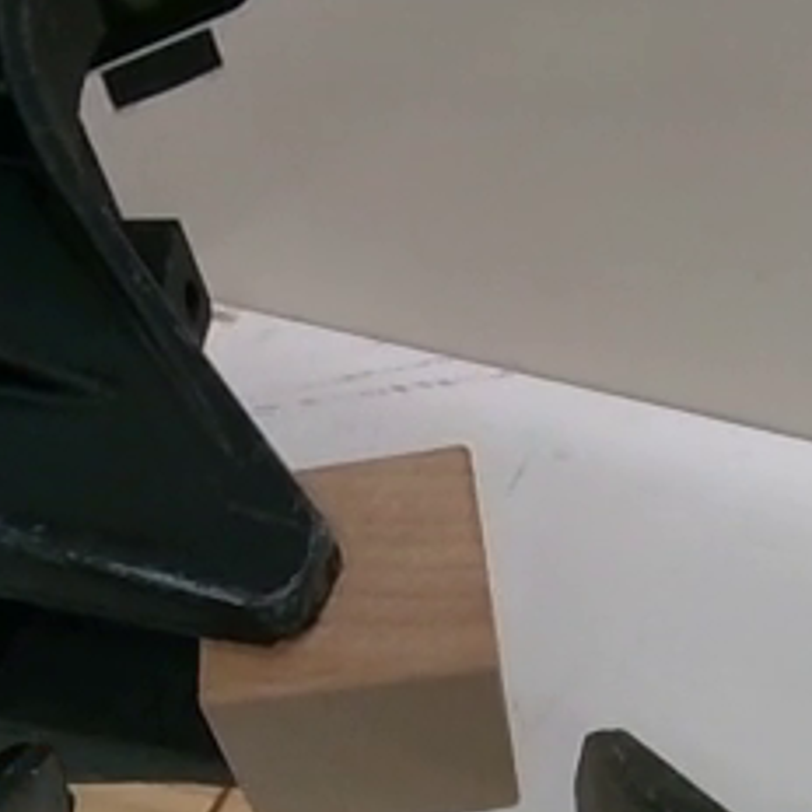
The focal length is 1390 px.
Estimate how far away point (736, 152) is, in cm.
51.0
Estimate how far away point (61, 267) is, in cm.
16.4
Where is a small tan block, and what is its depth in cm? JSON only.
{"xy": [369, 719], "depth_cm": 13.9}
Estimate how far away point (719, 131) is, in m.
0.510
